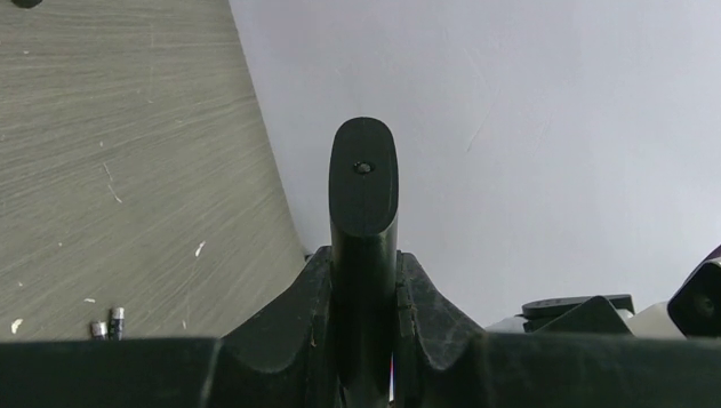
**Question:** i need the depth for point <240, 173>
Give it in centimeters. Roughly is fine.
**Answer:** roughly 69 cm

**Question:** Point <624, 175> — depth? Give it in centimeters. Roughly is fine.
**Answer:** roughly 76 cm

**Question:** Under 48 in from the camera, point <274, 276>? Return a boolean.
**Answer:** true

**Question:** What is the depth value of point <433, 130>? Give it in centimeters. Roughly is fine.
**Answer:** roughly 79 cm

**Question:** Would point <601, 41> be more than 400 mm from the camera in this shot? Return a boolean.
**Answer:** true

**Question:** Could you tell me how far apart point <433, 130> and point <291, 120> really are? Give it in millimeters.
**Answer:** roughly 231 mm

